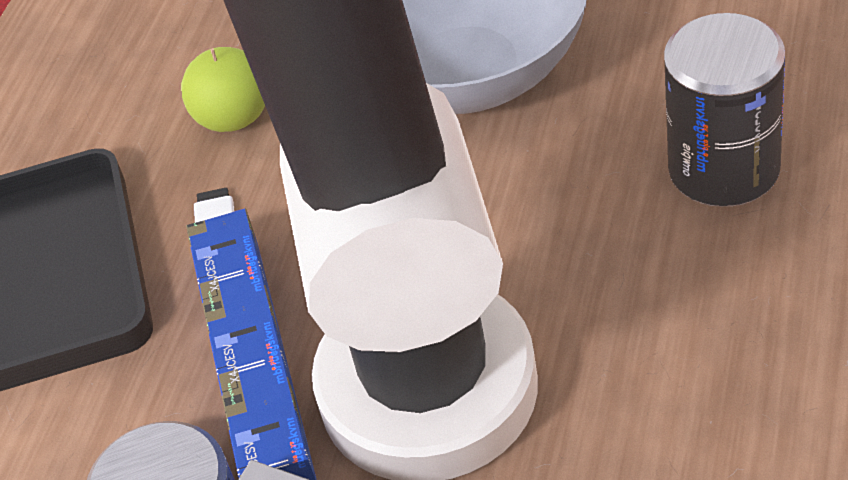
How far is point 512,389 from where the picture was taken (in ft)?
3.06

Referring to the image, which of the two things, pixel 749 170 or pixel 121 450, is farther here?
pixel 749 170

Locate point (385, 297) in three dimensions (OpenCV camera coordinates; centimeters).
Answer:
(-2.0, 3.0, 82.4)

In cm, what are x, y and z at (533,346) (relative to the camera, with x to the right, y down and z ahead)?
(6.8, 6.7, 99.6)

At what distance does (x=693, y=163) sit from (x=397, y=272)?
29.1 cm

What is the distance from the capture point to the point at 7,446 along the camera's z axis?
3.287 feet

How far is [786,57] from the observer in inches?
44.60

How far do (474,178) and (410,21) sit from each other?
369 mm

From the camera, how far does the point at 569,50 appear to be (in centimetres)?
116.9

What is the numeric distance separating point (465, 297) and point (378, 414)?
132 millimetres

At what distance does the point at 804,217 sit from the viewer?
103.4 centimetres

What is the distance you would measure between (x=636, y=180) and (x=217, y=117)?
0.30 meters

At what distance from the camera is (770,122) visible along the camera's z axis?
1.00 metres

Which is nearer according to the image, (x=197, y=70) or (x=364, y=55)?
(x=364, y=55)

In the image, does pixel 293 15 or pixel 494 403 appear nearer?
pixel 293 15

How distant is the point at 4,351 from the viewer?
105.0 centimetres

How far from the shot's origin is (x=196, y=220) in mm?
1099
